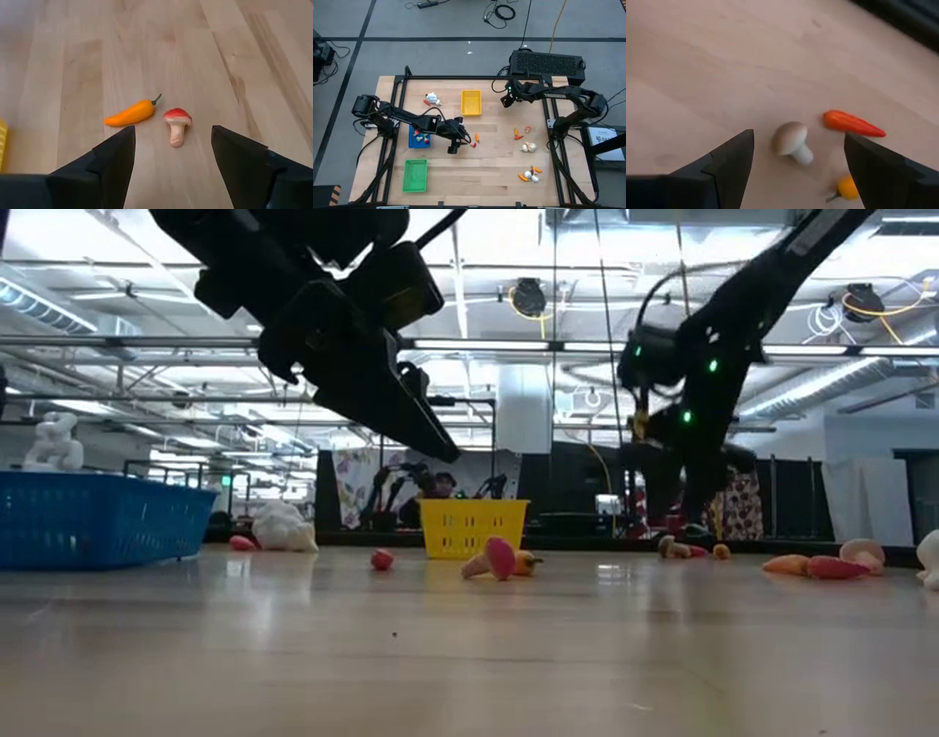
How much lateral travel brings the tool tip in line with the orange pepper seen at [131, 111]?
Left by 1.4 inches
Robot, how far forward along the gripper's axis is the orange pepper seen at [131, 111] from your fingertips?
3.1 inches
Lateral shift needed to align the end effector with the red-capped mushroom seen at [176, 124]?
Right by 0.3 inches
